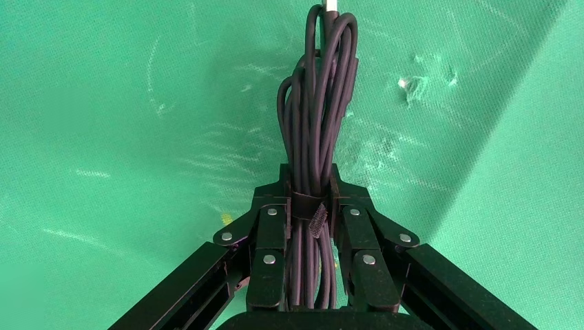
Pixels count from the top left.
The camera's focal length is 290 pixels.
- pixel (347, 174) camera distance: 16.5cm
